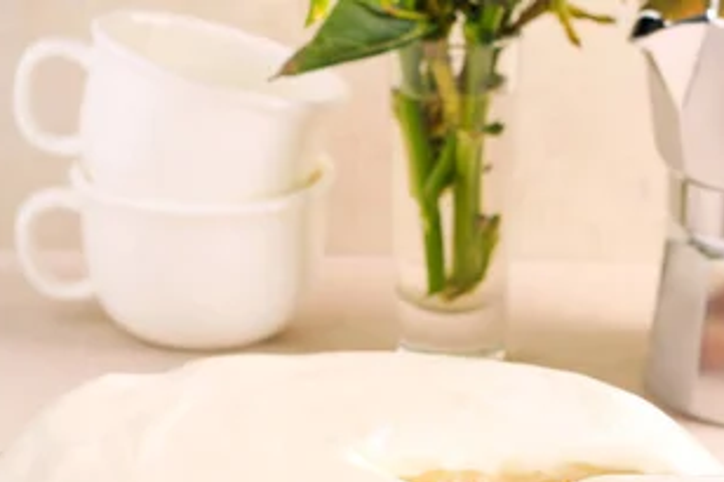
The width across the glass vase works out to 42 mm.
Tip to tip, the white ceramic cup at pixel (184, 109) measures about 118 mm.
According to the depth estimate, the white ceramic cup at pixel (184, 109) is 1068 mm from the camera.
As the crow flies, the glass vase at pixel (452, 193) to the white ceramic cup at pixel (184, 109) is 106 mm.
